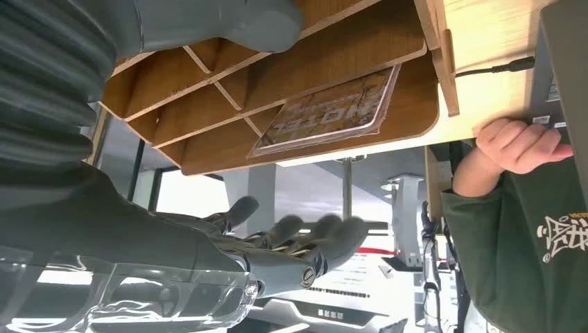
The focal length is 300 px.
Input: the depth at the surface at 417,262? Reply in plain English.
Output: Looks like 2.13 metres.
